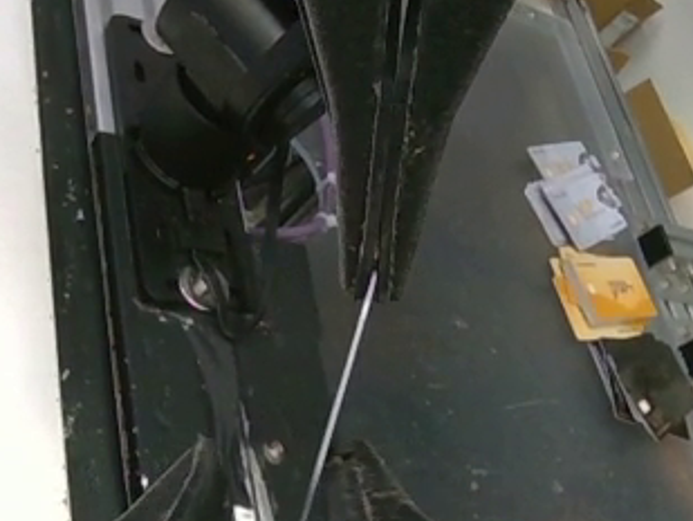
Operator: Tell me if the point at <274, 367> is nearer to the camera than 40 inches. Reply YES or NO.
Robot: YES.
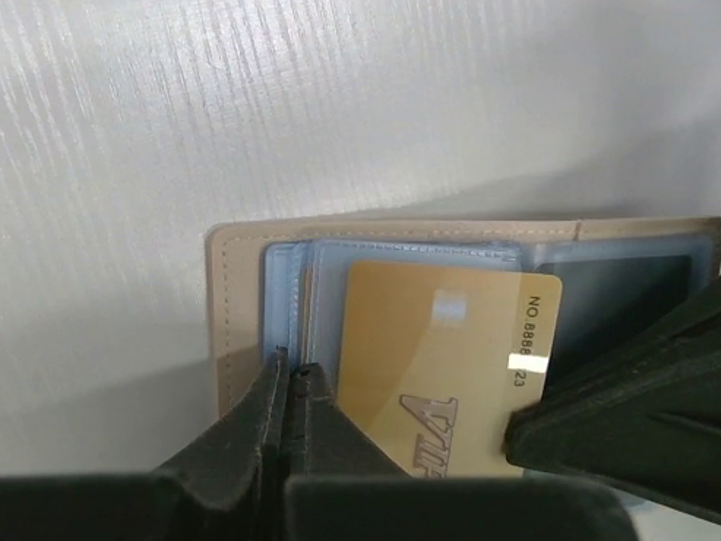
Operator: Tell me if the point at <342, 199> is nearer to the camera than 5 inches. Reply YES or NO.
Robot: NO.
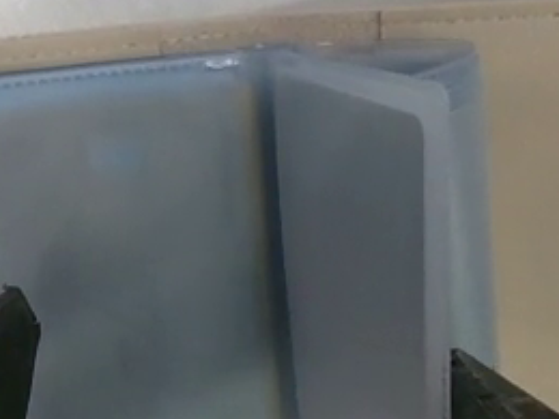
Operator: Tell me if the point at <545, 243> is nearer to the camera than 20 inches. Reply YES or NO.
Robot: YES.
